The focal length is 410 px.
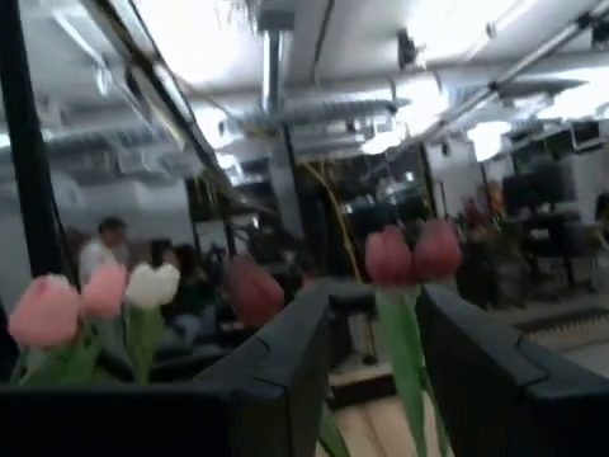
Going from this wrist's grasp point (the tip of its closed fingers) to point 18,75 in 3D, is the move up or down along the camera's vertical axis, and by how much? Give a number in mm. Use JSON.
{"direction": "up", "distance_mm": 273}

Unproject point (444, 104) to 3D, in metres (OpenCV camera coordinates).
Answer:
(1.714, -1.510, 4.901)

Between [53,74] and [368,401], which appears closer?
[368,401]

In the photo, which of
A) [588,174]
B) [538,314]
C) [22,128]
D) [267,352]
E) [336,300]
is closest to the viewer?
[267,352]

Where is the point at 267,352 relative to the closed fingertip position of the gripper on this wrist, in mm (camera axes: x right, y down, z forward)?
(-26, 1, -40)

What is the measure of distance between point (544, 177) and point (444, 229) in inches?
196.08

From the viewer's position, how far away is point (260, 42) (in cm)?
367.9

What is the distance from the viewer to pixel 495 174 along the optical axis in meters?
4.958

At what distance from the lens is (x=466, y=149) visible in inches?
198.79

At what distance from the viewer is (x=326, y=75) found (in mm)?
4548

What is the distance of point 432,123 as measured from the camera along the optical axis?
509.1 centimetres

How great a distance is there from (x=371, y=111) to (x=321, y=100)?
1.994 ft

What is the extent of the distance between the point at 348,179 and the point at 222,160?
61.69 inches

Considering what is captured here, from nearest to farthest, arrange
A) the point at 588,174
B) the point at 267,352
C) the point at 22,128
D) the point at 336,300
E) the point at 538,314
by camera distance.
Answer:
the point at 267,352
the point at 22,128
the point at 336,300
the point at 538,314
the point at 588,174

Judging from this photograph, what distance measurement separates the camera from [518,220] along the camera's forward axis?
4.612 meters

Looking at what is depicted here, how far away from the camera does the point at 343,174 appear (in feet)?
17.091

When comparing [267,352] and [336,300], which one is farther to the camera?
[336,300]

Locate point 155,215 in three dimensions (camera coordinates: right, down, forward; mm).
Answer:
(-1748, -157, 5025)

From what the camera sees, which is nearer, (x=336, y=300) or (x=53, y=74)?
(x=336, y=300)

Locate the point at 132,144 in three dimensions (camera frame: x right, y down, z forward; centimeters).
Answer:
(-203.1, -100.3, 507.5)

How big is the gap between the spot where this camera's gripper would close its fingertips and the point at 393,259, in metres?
0.190

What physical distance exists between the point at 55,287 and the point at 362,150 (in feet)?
16.650

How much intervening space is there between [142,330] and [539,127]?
5.637 m

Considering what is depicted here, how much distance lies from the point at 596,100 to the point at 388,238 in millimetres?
6095

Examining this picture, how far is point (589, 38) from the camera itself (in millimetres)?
4443

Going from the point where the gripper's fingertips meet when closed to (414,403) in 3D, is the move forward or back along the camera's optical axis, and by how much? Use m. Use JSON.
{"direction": "forward", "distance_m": 0.153}

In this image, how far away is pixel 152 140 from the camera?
5.095 metres
